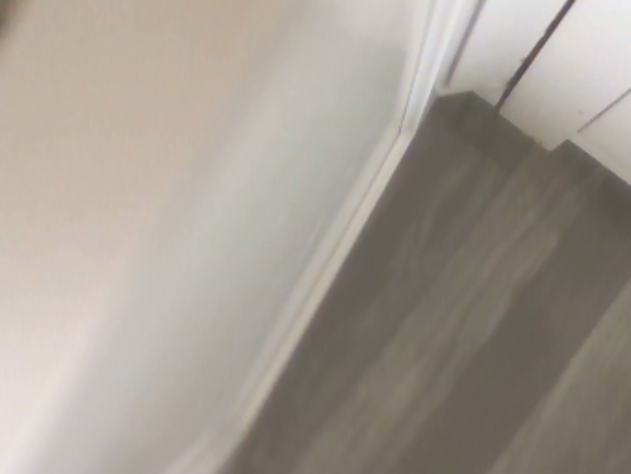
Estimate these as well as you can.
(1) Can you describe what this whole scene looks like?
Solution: It is a tilted, slightly blurry view of the corner of a room. A pale wall with trim along its base fills the left side, and wood-look flooring covers the lower right. At the upper right there are white panels with a dark gap between them.
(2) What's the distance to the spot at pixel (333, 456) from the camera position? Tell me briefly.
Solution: That's 873 millimeters.
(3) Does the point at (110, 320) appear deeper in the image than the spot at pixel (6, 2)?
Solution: no
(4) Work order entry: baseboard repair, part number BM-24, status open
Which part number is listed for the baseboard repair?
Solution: BM-24
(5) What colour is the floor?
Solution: Greyish brown
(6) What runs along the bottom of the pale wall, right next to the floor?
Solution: A white baseboard runs along the bottom of the wall, next to the floor.
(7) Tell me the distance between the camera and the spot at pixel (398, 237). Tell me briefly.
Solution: 874 millimeters.
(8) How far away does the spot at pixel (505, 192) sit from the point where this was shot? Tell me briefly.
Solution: I'd estimate 871 millimeters.
